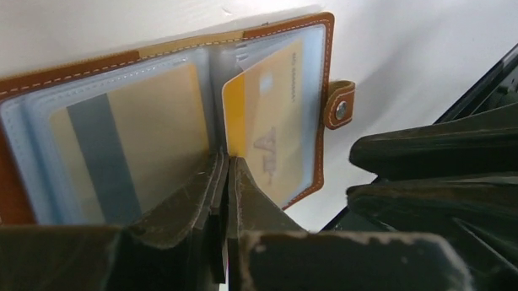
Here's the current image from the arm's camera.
- What is the distance between the camera and the yellow-gold card @ (x=264, y=91)? [inches] Leave out the unit.
= 6
- does the gripper's pointing line pass within 0.29 inches of the yellow-gold card @ (x=264, y=91)
Answer yes or no.
= No
- Is the sleeved rectangular tan card @ (x=98, y=109) on the gripper's right or left side?
= left
